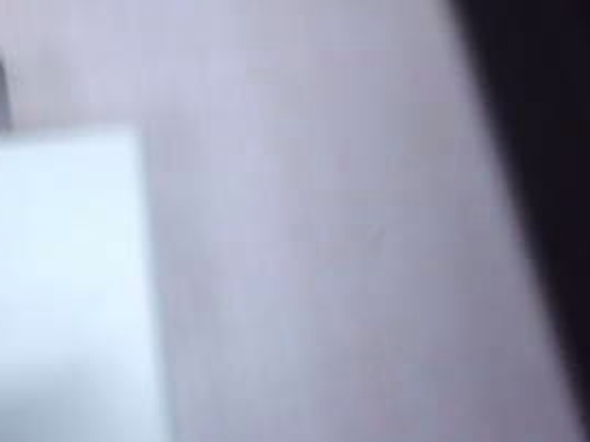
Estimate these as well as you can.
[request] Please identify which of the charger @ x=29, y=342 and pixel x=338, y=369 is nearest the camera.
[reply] the charger @ x=29, y=342
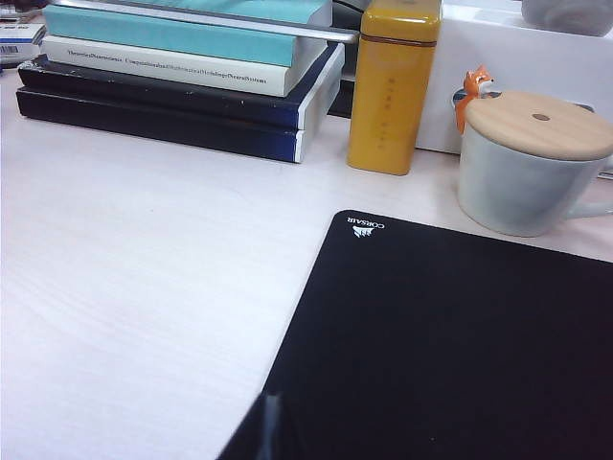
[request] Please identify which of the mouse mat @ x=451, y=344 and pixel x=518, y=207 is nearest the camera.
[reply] the mouse mat @ x=451, y=344
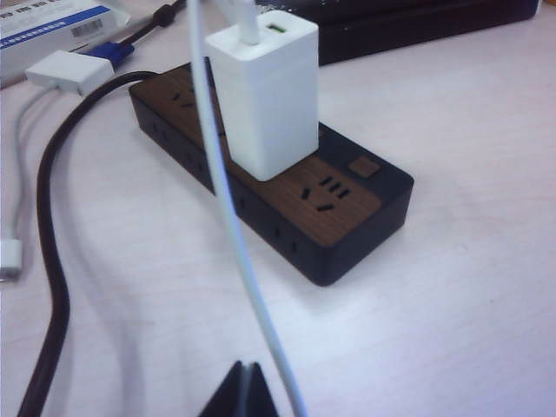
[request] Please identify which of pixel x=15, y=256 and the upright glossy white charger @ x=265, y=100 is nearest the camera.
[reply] the upright glossy white charger @ x=265, y=100
